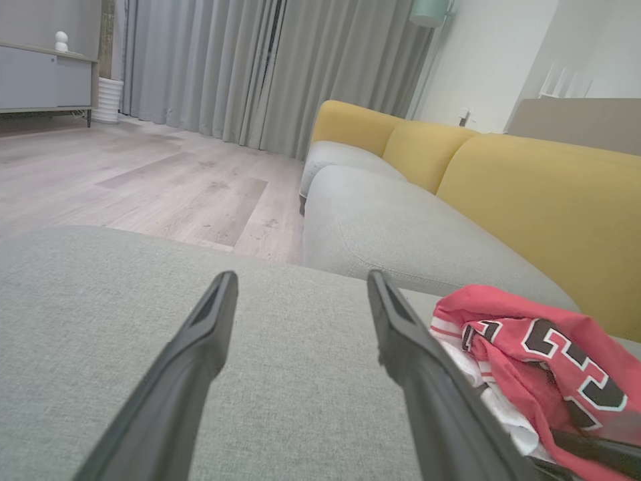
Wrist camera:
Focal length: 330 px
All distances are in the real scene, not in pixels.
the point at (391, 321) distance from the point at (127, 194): 5.4 feet
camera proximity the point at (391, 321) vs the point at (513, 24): the point at (391, 321)
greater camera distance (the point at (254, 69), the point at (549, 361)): the point at (254, 69)
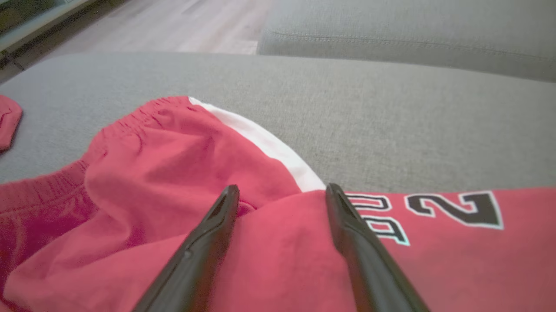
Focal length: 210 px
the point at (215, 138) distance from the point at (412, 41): 1.2 feet
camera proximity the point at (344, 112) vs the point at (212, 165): the point at (212, 165)
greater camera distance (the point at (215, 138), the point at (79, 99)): the point at (79, 99)
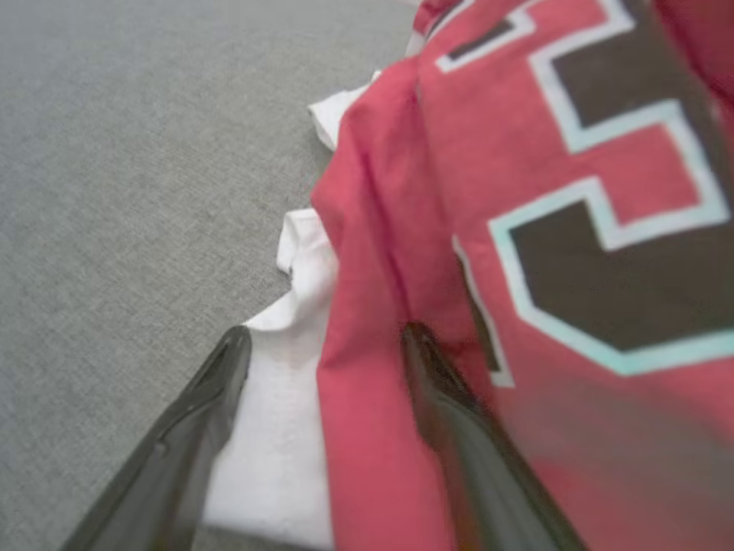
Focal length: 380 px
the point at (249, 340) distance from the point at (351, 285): 0.1 feet
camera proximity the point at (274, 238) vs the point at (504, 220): the point at (504, 220)
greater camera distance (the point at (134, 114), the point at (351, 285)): the point at (134, 114)
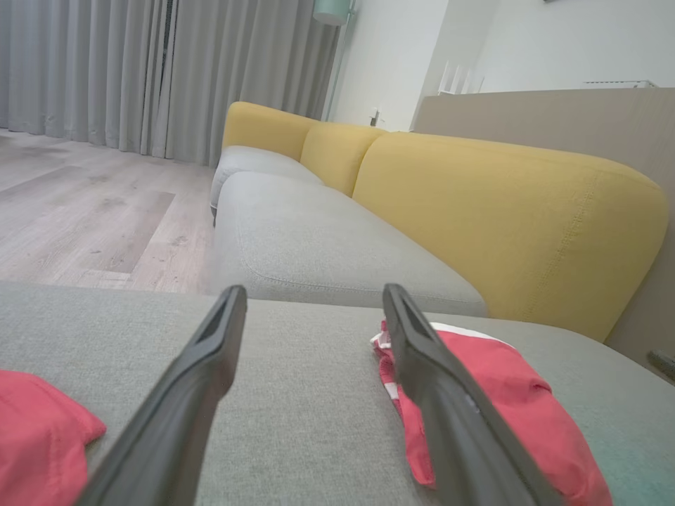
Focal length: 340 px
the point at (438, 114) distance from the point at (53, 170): 7.3 feet
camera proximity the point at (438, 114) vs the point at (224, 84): the point at (438, 114)
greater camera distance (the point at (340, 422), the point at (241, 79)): the point at (241, 79)
